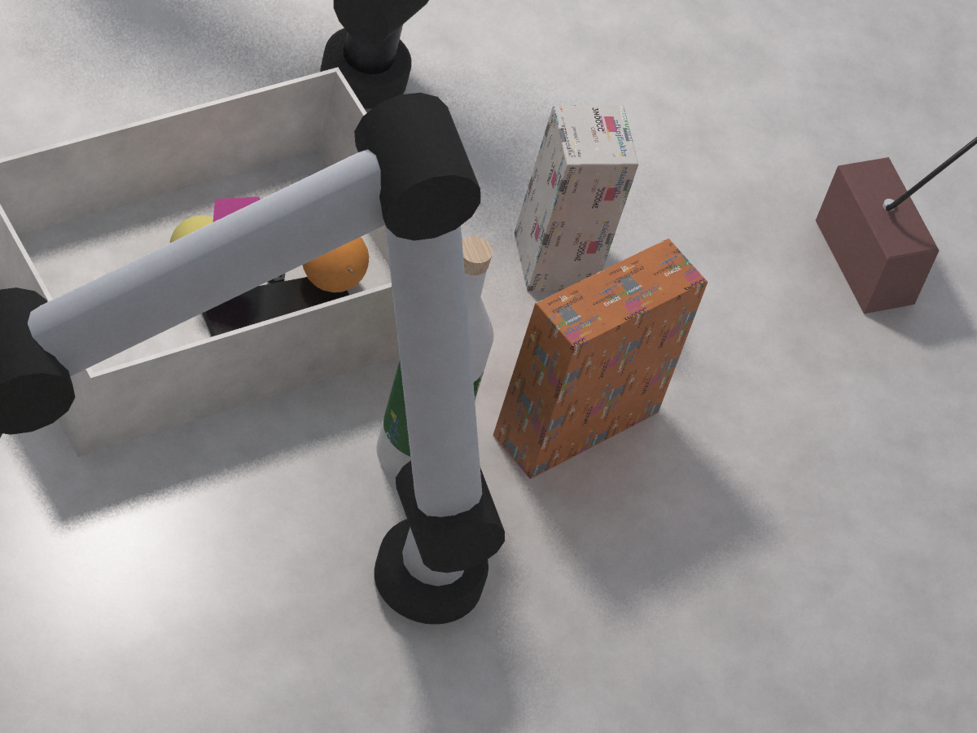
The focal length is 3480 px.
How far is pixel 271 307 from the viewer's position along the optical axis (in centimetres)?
331.3

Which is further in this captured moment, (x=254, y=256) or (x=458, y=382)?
(x=458, y=382)

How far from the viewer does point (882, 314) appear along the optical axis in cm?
346.8

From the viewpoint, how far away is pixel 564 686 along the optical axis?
3128mm

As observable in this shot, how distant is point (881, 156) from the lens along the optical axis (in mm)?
3599

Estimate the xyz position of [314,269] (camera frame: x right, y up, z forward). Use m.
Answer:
(-0.165, 0.091, 3.300)

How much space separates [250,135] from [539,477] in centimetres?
44.5

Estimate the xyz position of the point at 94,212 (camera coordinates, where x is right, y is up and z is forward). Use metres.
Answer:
(-0.379, 0.148, 3.353)

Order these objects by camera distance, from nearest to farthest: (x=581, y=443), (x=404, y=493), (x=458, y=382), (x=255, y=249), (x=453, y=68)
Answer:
(x=255, y=249), (x=458, y=382), (x=404, y=493), (x=581, y=443), (x=453, y=68)

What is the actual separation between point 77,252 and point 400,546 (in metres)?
0.45

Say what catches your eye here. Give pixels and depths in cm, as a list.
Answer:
- box (598, 357): 315.1 cm

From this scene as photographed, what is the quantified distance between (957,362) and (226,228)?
1.05 m

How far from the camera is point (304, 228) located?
103.75 inches

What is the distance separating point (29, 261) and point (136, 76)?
38.1cm

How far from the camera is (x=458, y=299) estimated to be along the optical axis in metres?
2.78

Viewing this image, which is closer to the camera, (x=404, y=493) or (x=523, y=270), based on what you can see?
(x=404, y=493)

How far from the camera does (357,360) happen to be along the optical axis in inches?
129.50

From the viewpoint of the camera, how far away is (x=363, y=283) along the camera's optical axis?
3364 millimetres
